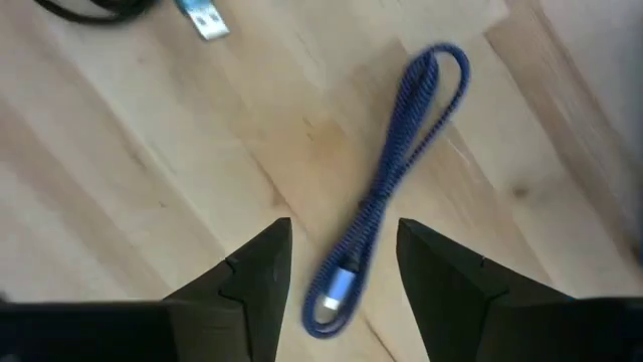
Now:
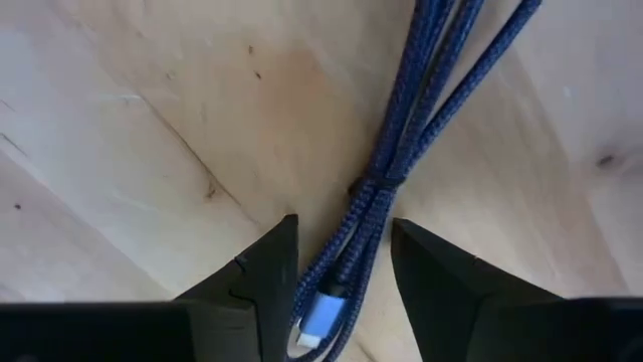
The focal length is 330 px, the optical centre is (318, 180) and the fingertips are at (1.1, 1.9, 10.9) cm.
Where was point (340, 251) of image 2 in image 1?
[353, 240]
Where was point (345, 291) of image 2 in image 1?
[355, 268]
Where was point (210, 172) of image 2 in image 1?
[277, 190]
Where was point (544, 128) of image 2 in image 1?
[476, 170]
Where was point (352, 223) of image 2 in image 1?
[360, 222]
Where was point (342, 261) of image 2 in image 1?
[353, 247]
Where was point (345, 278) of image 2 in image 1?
[355, 258]
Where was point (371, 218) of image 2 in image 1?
[372, 219]
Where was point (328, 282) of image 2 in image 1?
[344, 260]
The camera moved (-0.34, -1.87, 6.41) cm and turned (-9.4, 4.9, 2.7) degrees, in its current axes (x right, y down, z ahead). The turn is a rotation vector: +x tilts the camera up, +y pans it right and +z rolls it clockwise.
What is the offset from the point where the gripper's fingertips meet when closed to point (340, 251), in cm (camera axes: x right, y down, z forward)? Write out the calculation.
Match in image 1: (353, 240)
Lens distortion: small
With the camera's turn undone = (353, 240) rotated by (9.4, -4.9, -2.7) degrees = (326, 184)
Parallax in y = 184 - 251 = -67 px
Pixels from centre = 184 - 180 = 4 px
Depth = (focal length × move down - pixels from centre × move ahead) / parallax = (330 × (-1.87) - 4 × 6.41) / (-67) = (-617.1 - 25.64) / (-67) = -642.74 / (-67) = 9.6 cm
Right of the camera = (x - centre x) × depth / focal length = (340 - 318) × 9.6 / 330 = 0.6 cm
Down from the camera = (y - centre y) × depth / focal length = (251 - 180) × 9.6 / 330 = 2.1 cm
From the fingertips = (right, down, depth) - fingertips = (0.6, 2.1, 9.6) - (1.1, 1.9, 10.9) = (-0.5, 0.2, -1.3) cm
Would closing now pinch that exact spot? yes
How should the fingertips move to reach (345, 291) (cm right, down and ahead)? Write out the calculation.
Match in image 1: (355, 268)
Lens distortion: small
With the camera's turn undone = (355, 268) rotated by (9.4, -4.9, -2.7) degrees = (329, 210)
Parallax in y = 210 - 291 = -81 px
Pixels from centre = 210 - 180 = 30 px
Depth = (focal length × move down - pixels from centre × move ahead) / parallax = (330 × (-1.87) - 30 × 6.41) / (-81) = (-617.1 - 192.3) / (-81) = -809.4 / (-81) = 10.0 cm
Right of the camera = (x - centre x) × depth / focal length = (345 - 318) × 10.0 / 330 = 0.8 cm
Down from the camera = (y - centre y) × depth / focal length = (291 - 180) × 10.0 / 330 = 3.4 cm
From the fingertips = (right, down, depth) - fingertips = (0.8, 3.4, 10.0) - (1.1, 1.9, 10.9) = (-0.3, 1.5, -0.9) cm
Would closing now pinch that exact spot? maybe
